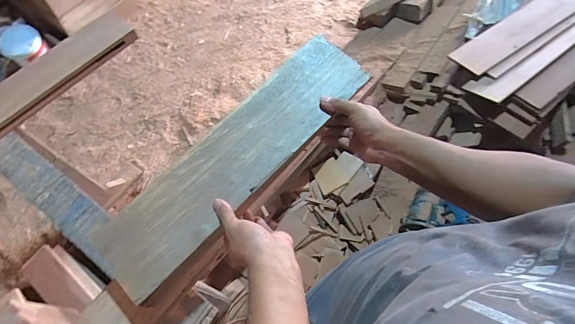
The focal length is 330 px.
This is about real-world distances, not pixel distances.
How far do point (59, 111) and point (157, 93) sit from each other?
49.3 cm

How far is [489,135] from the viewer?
1149 millimetres

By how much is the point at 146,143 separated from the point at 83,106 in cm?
42.6

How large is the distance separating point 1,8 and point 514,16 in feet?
6.94

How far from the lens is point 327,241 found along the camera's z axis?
4.281ft

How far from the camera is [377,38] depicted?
4.570 feet

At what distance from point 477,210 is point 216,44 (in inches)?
69.17

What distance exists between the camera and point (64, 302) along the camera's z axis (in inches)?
44.44

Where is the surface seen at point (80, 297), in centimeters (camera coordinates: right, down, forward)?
(-71.4, 46.7, 115.0)

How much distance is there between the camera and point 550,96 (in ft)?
3.40

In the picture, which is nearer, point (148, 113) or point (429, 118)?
point (429, 118)

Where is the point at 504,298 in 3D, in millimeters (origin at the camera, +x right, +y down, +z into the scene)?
(124, 78, 192)

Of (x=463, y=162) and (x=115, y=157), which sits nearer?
(x=463, y=162)

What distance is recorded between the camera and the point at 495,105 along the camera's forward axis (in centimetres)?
107.4

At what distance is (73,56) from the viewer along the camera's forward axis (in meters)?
0.87

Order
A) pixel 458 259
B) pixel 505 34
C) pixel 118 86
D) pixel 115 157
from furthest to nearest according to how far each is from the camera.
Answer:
pixel 118 86, pixel 115 157, pixel 505 34, pixel 458 259

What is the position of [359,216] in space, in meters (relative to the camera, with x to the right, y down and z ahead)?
(0.283, 0.212, 1.312)

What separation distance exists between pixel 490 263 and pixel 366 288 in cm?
12.3

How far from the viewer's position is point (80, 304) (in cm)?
114.4

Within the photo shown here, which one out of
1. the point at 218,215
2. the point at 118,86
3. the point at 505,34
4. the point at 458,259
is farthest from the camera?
the point at 118,86

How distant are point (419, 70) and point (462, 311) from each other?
1.23m

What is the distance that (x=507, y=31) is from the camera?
3.537 ft

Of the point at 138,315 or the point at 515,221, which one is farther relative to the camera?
the point at 138,315
